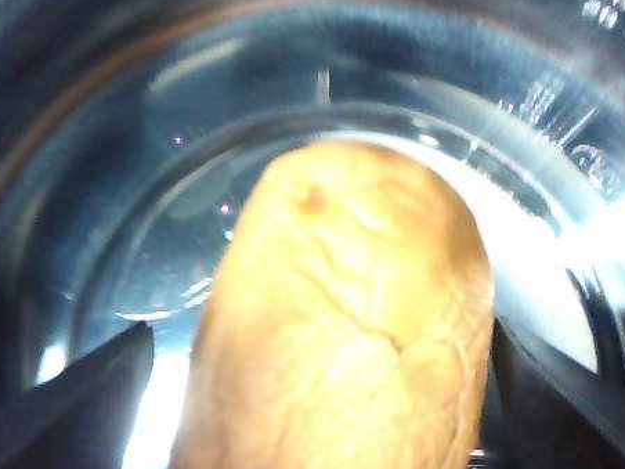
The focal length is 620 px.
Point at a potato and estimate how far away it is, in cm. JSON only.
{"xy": [333, 399], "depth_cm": 9.0}
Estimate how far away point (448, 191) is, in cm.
10.9
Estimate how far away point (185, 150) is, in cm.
17.4
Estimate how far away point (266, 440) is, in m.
0.09
